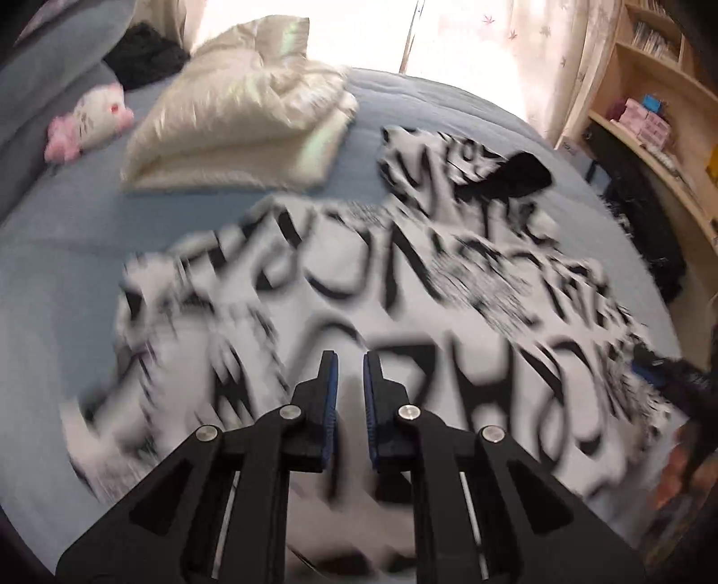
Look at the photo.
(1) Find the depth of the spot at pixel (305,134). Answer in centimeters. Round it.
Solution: 28 cm
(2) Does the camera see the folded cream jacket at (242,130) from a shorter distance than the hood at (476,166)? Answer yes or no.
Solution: Yes
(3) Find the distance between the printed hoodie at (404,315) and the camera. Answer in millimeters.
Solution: 220 mm
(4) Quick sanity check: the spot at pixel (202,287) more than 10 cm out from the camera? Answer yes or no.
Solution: Yes
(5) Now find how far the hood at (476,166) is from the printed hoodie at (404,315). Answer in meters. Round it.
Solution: 0.31 m
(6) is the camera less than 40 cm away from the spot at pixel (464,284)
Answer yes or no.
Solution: Yes
